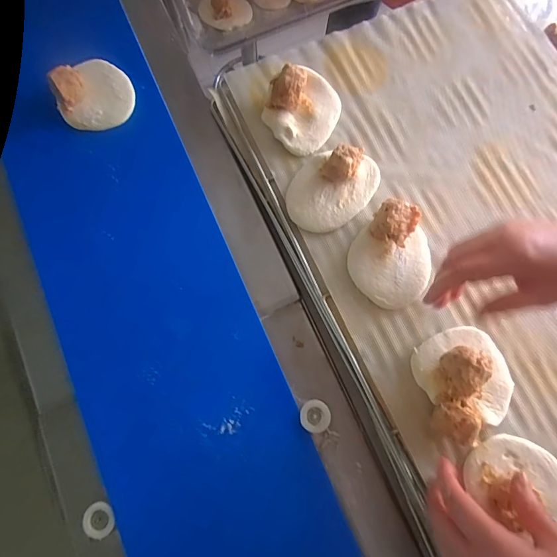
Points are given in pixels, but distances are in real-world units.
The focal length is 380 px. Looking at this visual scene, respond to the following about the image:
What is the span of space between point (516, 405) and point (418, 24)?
1.515ft

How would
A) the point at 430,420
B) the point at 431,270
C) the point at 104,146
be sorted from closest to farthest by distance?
the point at 430,420 → the point at 431,270 → the point at 104,146

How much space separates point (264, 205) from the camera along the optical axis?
1.430 ft

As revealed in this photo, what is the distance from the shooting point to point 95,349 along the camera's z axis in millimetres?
426

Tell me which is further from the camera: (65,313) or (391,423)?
(65,313)

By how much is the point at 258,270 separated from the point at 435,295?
0.605ft

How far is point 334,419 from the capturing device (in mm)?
389

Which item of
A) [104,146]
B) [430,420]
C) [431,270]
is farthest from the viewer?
[104,146]

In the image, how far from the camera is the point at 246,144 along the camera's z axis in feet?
1.46

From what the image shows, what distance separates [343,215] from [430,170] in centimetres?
11.8

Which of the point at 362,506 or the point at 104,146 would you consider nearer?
the point at 362,506

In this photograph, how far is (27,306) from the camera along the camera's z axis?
397mm

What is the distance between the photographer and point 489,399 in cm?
36.5

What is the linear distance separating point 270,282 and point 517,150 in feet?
1.07

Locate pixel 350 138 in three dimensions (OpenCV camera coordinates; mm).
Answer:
(83, -162, 439)

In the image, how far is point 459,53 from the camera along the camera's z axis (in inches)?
18.52

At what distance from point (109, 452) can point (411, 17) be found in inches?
24.55

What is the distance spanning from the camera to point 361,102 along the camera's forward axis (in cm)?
45.6

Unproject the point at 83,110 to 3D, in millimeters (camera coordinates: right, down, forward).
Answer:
(-229, -198, 447)

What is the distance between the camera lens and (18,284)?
40.0cm

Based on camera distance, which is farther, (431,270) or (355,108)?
(355,108)

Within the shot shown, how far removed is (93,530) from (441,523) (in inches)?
12.24

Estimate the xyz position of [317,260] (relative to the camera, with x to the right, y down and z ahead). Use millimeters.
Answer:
(42, -20, 407)
